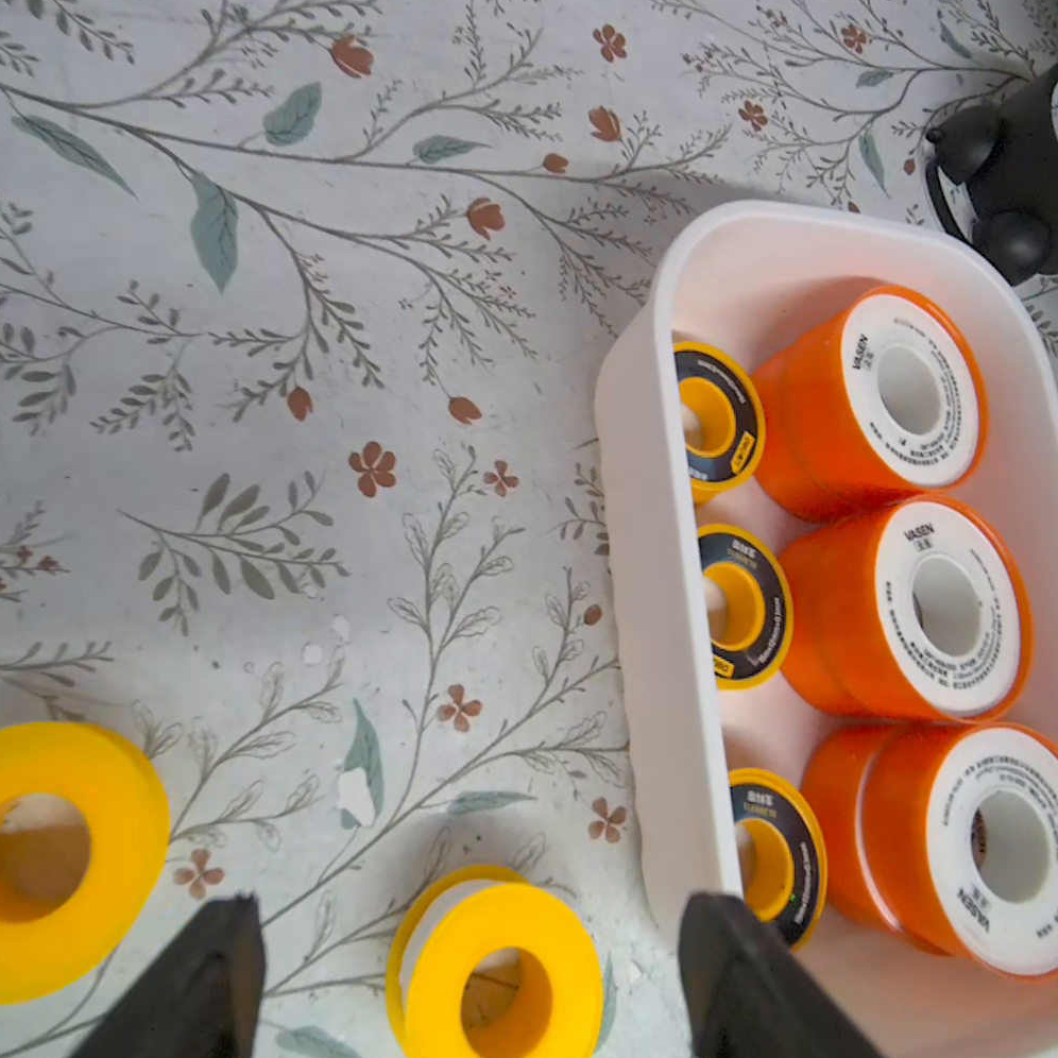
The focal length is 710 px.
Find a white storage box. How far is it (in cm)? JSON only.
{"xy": [763, 269], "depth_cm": 25.5}
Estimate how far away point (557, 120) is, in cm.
28.4
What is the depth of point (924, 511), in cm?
24.2
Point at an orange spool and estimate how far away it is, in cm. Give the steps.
Location: (875, 389)
Opposite edges: (774, 427), (977, 368)
Size in pixels = √((977 − 774)² + (427 − 368)²) = 211 px
Real size ≈ 7.5 cm
Depth = focal length × real size / size in pixels = 710 × 7.5 / 211 = 25.2 cm
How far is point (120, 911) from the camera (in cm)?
17.3
